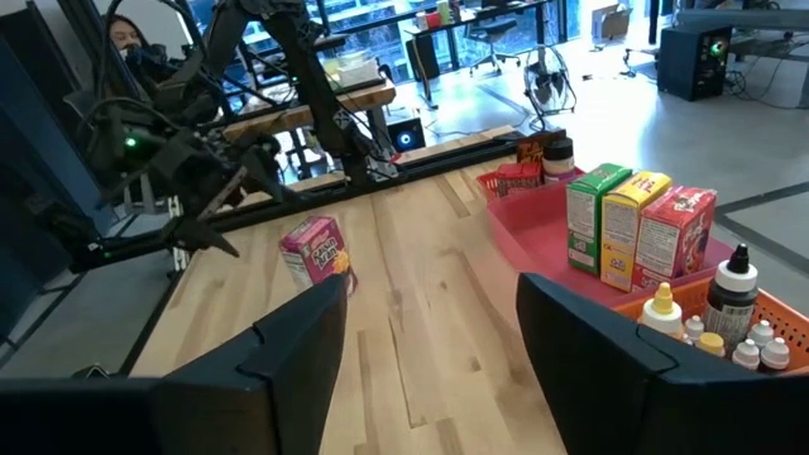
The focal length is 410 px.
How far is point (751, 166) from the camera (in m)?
2.142
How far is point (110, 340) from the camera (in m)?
2.063
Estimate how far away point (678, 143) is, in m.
2.515
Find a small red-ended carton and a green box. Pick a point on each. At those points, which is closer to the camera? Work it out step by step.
Small red-ended carton: pixel (678, 216), depth ≈ 39.0 cm
Green box: pixel (588, 188), depth ≈ 47.0 cm
Comparison: 39.0 < 47.0
Closer to the camera: small red-ended carton
